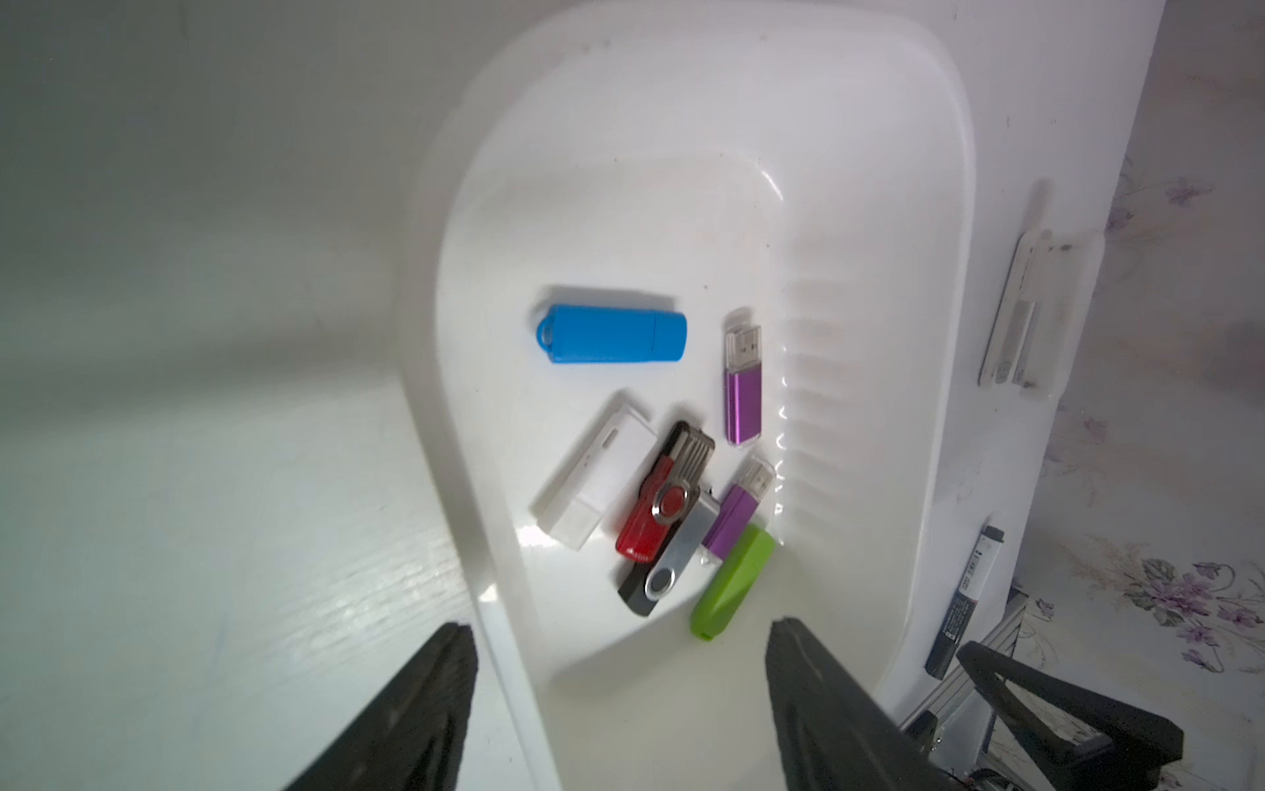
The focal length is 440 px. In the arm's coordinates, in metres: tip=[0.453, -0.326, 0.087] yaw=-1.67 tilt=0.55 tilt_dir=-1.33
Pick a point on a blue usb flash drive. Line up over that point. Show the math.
Blue usb flash drive: pixel (609, 333)
Where the gripper would land: (524, 492)
Offset right in the image: about 0.030 m
Offset up in the image: about 0.051 m
Image right, in the arm's axes = (cos(yaw), sin(yaw)) = (cos(-1.67), sin(-1.67)) = (-0.099, -0.995)
Image up, in the arm's axes = (-sin(yaw), cos(yaw)) = (0.995, -0.099)
Move = offset right * image right + offset up * image up = 0.030 * (-0.099, -0.995) + 0.051 * (0.995, -0.099) = (0.048, -0.035) m
Goal = tip + move = (0.453, -0.326) + (0.048, -0.035) = (0.501, -0.361) m
Length of the move = sqrt(0.048^2 + (-0.035)^2) = 0.059 m
Lined up before the move (within 0.02 m)? 0.059 >= 0.02, so no
